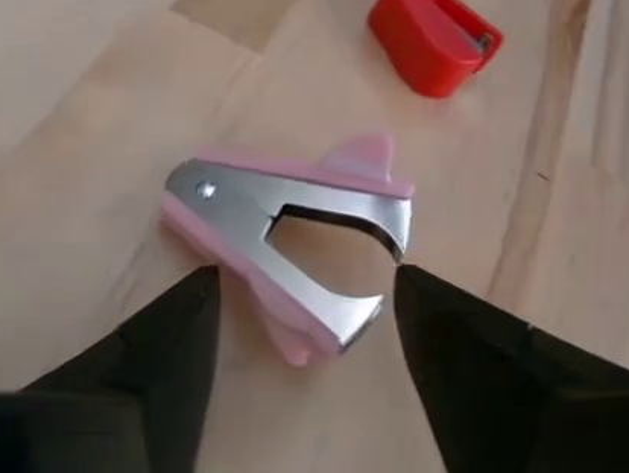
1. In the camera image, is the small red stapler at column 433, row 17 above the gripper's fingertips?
Yes.
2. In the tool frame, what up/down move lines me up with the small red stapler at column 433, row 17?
5.5 cm up.
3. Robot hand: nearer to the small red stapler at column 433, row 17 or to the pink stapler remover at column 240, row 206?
The pink stapler remover.
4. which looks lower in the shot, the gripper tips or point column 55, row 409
Point column 55, row 409.
